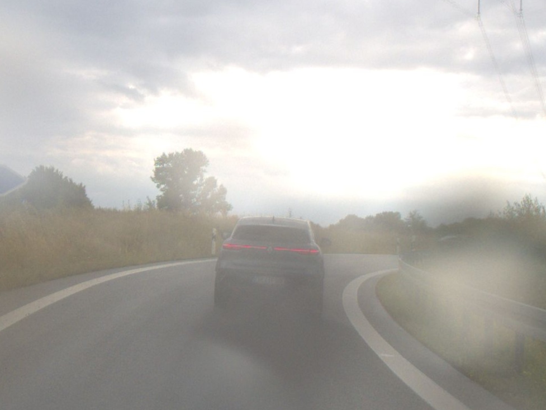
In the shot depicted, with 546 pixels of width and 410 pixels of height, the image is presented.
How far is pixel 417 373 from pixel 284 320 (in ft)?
14.2

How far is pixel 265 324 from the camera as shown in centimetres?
1355

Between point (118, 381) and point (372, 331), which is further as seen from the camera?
point (372, 331)

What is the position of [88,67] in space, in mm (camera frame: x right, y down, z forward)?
(-4680, -3341, 22634)

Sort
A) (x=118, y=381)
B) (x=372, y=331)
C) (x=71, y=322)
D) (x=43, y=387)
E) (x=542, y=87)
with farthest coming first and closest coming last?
(x=372, y=331), (x=71, y=322), (x=542, y=87), (x=118, y=381), (x=43, y=387)

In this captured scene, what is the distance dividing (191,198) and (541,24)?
6.17 m

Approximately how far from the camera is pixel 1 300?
13.0 meters

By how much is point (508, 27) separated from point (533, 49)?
0.34 m

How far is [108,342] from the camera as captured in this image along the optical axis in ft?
33.0

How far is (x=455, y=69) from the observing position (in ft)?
29.7

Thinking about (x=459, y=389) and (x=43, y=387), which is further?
(x=459, y=389)

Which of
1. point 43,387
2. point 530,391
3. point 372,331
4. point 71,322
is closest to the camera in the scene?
point 43,387

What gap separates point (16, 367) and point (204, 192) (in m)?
5.74

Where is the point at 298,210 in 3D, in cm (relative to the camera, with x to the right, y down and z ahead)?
(38, 7, 1373)

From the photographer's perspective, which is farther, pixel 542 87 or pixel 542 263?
pixel 542 87

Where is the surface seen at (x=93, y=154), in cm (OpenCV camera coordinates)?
(-457, -123, 2275)

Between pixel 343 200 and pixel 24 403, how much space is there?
7688 millimetres

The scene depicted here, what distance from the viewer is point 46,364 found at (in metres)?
8.40

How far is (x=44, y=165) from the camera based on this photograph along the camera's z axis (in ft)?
73.1

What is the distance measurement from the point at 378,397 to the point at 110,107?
15759 mm

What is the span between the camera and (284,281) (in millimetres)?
13527

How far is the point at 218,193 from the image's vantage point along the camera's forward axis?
44.6ft

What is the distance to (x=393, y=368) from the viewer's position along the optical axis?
9.76m
